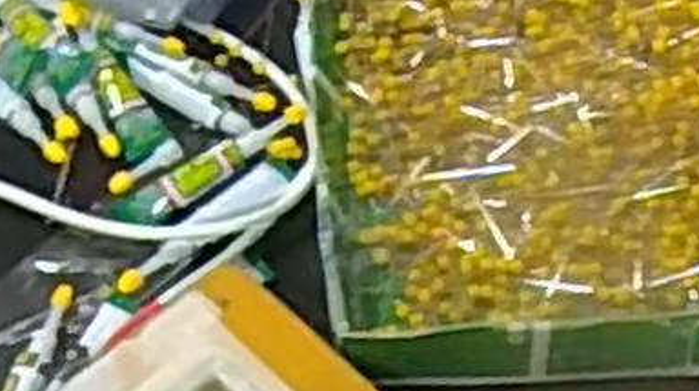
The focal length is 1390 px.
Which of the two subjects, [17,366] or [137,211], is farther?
[137,211]

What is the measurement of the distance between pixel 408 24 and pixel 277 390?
0.644 ft

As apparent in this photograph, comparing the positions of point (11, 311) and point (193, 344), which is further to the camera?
point (11, 311)

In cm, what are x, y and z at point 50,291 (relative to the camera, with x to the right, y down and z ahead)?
(-11.6, 3.7, 55.0)

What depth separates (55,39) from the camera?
612mm

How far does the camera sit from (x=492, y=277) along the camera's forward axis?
1.743ft

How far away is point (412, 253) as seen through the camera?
54.0 centimetres

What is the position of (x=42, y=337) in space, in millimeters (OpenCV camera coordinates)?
(-113, 52, 525)

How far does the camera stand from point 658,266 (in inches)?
20.61

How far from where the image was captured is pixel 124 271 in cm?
54.7

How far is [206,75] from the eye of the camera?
1.986 ft

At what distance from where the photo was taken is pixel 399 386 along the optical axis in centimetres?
50.7

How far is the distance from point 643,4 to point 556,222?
4.32 inches

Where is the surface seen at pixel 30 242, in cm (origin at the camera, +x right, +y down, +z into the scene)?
(-12.8, 1.9, 56.7)

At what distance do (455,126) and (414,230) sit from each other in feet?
0.169

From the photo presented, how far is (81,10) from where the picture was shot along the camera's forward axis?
0.624 meters

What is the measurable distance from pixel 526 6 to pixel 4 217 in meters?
0.235

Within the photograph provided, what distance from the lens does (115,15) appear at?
0.622 metres

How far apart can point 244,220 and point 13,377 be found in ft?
0.344

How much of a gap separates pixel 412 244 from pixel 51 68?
0.591 feet

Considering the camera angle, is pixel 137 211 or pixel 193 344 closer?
pixel 193 344
